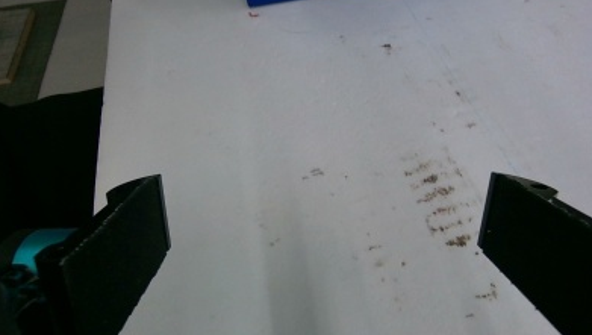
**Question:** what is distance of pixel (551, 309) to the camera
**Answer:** 7.5 cm.

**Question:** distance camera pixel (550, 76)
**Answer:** 27.7 cm.

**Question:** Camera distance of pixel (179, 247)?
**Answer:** 21.8 cm.

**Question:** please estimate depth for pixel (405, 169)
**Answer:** 24.1 cm.

